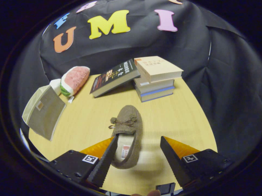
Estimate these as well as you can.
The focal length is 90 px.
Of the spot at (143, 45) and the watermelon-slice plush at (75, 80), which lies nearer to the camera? the watermelon-slice plush at (75, 80)
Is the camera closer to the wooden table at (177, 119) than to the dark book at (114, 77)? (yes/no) yes
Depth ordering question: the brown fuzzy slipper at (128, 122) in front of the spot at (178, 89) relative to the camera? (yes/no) yes
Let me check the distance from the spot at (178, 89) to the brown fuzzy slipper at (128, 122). 0.331 m
